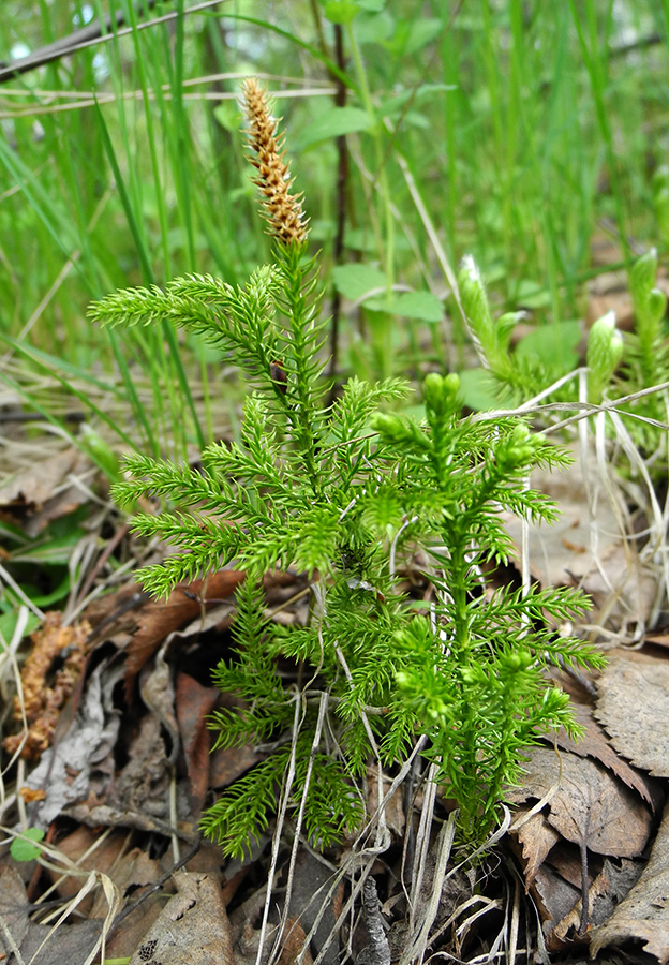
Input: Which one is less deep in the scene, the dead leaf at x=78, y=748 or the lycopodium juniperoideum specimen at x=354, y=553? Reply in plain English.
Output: Depth-wise, of the dead leaf at x=78, y=748 and the lycopodium juniperoideum specimen at x=354, y=553, the nearer is the lycopodium juniperoideum specimen.
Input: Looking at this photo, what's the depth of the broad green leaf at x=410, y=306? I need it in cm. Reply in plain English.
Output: The distance from the camera to the broad green leaf at x=410, y=306 is 28.4 cm.
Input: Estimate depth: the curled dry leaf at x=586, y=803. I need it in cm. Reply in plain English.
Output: From where the picture was taken, the curled dry leaf at x=586, y=803 is about 18.3 cm away.
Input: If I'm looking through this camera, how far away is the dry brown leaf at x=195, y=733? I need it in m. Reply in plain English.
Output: The dry brown leaf at x=195, y=733 lies at roughly 0.221 m from the camera.
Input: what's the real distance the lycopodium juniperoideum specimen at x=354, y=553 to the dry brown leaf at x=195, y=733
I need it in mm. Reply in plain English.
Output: From the lycopodium juniperoideum specimen at x=354, y=553 to the dry brown leaf at x=195, y=733 it is 77 mm.
